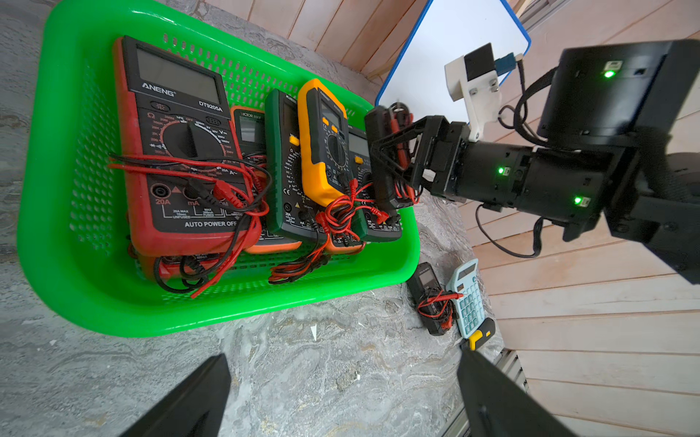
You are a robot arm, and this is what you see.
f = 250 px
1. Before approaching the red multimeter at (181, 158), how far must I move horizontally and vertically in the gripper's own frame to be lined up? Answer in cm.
12.4 cm left, 4.5 cm up
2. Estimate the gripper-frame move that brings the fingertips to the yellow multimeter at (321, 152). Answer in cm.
2.3 cm left, 3.5 cm up, 19.5 cm forward
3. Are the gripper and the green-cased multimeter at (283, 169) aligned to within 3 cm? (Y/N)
N
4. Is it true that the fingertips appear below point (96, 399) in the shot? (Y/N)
N
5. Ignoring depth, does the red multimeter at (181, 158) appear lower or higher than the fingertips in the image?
higher
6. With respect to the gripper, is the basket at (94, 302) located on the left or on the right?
left
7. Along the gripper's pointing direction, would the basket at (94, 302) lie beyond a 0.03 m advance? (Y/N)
Y
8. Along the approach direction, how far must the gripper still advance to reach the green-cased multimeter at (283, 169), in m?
0.193 m
